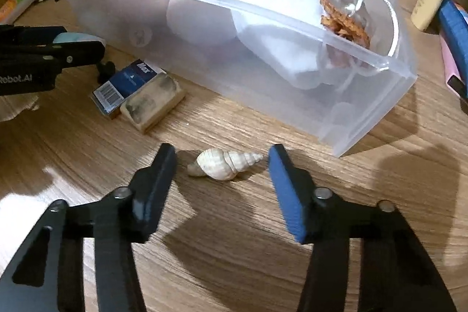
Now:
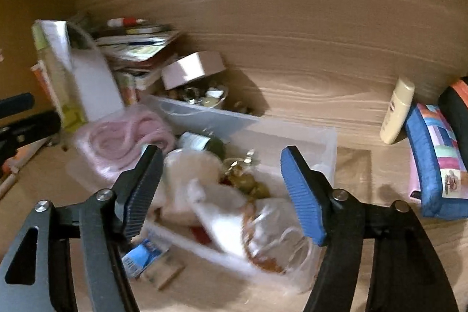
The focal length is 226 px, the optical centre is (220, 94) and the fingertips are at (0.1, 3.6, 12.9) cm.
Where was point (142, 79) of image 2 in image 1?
out of view
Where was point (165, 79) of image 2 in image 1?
out of view
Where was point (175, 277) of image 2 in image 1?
[169, 112]
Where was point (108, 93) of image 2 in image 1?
out of view
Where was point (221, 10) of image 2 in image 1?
out of view
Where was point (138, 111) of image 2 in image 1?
out of view
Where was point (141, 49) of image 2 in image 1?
out of view
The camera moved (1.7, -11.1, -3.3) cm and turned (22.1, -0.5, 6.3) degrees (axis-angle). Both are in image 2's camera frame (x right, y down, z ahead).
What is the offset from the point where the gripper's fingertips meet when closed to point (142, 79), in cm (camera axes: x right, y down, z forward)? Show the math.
Same point in image 1: out of view, so can't triangulate
Depth ≈ 30.9 cm
Right of the camera ≈ -11.2 cm
Down from the camera ≈ -2.1 cm
From the fingertips = (right, down, depth) - fingertips = (-11.2, -2.1, 30.9) - (0.1, 3.6, 12.9) = (-11.3, -5.7, 18.0) cm
Would the fingertips close on that exact spot? no
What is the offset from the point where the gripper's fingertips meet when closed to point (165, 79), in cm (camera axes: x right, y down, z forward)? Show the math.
Same point in image 1: out of view, so can't triangulate
Depth ≈ 33.2 cm
Right of the camera ≈ -8.4 cm
Down from the camera ≈ -2.2 cm
From the fingertips = (right, down, depth) - fingertips = (-8.4, -2.2, 33.2) - (0.1, 3.6, 12.9) = (-8.5, -5.8, 20.3) cm
Would the fingertips close on that exact spot? no
